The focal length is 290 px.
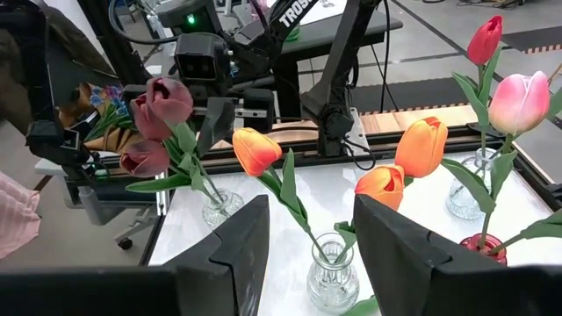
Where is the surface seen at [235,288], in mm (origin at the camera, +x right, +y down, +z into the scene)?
(-11, 28, 62)

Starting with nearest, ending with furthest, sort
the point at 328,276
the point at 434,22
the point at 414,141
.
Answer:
the point at 414,141
the point at 328,276
the point at 434,22

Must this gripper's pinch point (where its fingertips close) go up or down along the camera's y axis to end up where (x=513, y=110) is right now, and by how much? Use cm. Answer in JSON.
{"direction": "up", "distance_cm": 5.4}

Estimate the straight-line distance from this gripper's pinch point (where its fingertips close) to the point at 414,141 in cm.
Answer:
12.1

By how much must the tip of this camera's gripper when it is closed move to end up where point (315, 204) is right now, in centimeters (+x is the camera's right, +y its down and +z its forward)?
(5.1, 7.2, 47.4)

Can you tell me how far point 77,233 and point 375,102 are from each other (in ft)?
7.233

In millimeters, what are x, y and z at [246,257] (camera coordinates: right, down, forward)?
(-10, 24, 70)

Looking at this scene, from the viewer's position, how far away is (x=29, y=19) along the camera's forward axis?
0.492 meters

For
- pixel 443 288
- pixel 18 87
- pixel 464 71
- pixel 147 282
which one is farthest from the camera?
pixel 464 71

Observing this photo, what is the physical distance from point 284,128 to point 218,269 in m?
0.700

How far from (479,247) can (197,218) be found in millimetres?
491

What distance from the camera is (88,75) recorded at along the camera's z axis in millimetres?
1156

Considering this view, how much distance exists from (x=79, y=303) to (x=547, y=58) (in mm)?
3644

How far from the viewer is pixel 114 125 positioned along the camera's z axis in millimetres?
1067

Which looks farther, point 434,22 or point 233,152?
point 434,22

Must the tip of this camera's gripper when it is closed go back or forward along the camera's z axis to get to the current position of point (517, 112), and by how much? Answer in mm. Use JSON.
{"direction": "forward", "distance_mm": 93}

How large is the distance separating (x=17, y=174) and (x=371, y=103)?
2661 mm

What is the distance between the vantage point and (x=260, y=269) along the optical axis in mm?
89

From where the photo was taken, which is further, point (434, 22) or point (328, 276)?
point (434, 22)

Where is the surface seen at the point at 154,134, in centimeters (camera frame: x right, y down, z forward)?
(-13.6, -2.6, 29.3)

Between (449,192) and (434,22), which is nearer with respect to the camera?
(449,192)

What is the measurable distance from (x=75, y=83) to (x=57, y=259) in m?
0.969

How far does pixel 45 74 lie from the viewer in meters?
0.538

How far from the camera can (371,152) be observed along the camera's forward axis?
655mm

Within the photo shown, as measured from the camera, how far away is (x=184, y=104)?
0.963 feet

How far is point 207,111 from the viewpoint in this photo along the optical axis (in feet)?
1.134

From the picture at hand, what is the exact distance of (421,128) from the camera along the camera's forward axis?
0.193 metres
